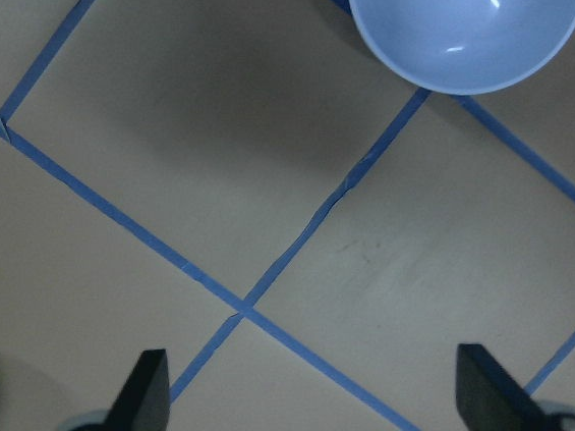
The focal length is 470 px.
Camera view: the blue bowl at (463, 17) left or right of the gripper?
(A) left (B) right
B
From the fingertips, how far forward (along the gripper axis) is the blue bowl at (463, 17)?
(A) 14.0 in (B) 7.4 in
B
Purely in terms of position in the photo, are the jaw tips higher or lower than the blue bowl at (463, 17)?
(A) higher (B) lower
B
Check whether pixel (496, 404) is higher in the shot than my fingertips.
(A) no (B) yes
A
